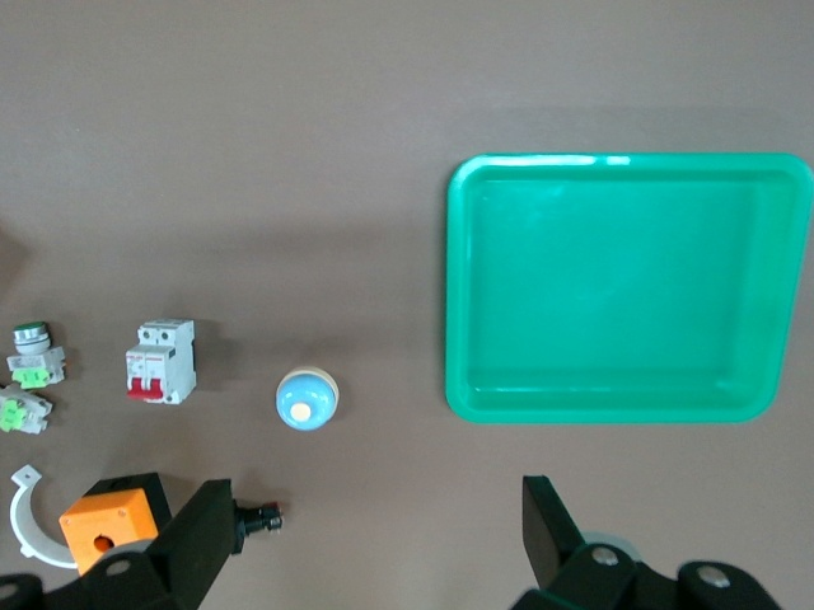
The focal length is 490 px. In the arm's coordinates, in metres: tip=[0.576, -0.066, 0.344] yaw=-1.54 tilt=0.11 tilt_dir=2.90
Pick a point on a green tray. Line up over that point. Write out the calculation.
Green tray: pixel (623, 285)
Where the gripper would land: (405, 291)
Gap right in the picture ≈ 0.220 m
Gap up in the picture ≈ 0.004 m
Picture right, in the arm's axes = (cos(yaw), sin(yaw)) = (cos(-1.54), sin(-1.54)) = (0.031, -1.000)
Picture up, in the arm's axes = (-sin(yaw), cos(yaw)) = (1.000, 0.031)
Move = gap right × picture right + gap up × picture up = 0.220 × (0.031, -1.000) + 0.004 × (1.000, 0.031) = (0.011, -0.220) m
Target = tip + move = (0.576, -0.066) + (0.011, -0.220) = (0.587, -0.286) m
Length of the move = √(0.011² + (-0.220)²) = 0.220 m
Lined up already (within 0.02 m)? 0.220 ≥ 0.02, so no
